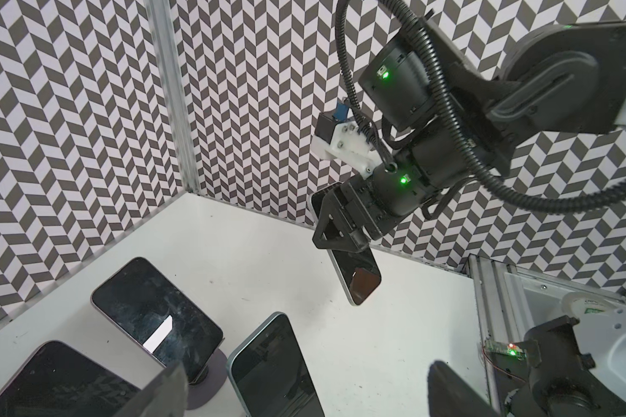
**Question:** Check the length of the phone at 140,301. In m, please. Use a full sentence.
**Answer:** The span of the phone at 140,301 along its longest direction is 0.147m.

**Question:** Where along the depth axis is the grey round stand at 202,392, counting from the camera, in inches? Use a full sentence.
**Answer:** From where the picture was taken, the grey round stand at 202,392 is about 14.7in away.

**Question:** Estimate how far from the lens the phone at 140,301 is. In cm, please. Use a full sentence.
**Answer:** In this image, the depth of the phone at 140,301 is roughly 33.1cm.

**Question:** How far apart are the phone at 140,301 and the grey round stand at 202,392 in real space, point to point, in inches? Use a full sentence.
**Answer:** Measured in 3D, the distance from the phone at 140,301 to the grey round stand at 202,392 is 5.7in.

